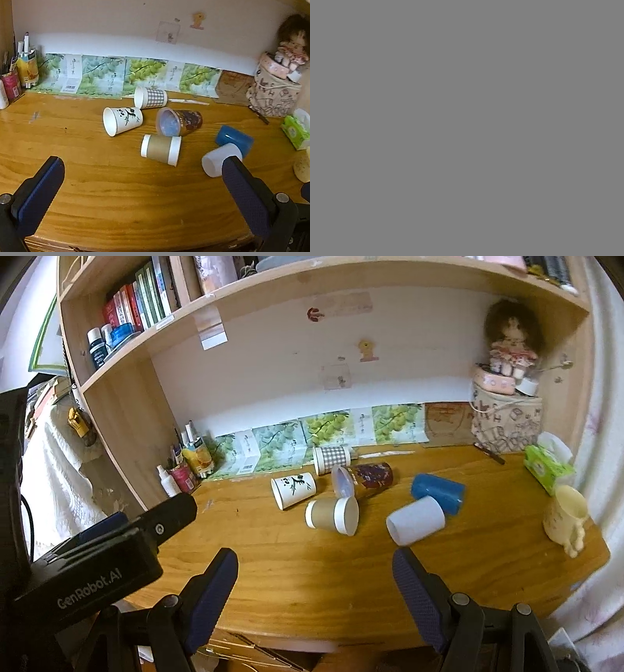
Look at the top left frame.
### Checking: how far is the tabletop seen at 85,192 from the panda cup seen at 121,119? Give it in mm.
187

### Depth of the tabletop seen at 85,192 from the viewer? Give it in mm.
345

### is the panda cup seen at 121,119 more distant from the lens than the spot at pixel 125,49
nope

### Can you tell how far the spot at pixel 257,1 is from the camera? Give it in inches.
18.9

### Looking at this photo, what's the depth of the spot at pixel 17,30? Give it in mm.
459

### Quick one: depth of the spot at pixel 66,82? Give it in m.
0.597

